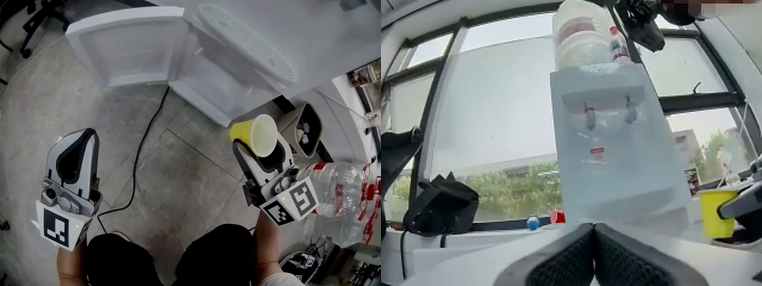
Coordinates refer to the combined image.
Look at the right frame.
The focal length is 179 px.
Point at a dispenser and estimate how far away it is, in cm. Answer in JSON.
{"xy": [605, 149], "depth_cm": 44.9}
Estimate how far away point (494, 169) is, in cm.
105.4
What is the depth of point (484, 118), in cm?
119.6
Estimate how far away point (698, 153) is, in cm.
114.7
